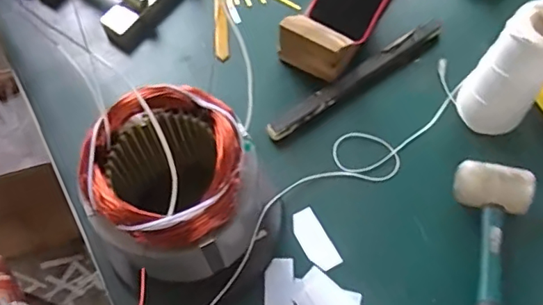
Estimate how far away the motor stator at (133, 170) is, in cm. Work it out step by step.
Edge pixels: (171, 85), (171, 282)
True size ≈ 19.2 cm
Size in pixels = 282 − 85 = 197 px
Focal length ≈ 530 px
Depth = focal length × true size / size in pixels = 530 × 19.2 / 197 = 51.7 cm
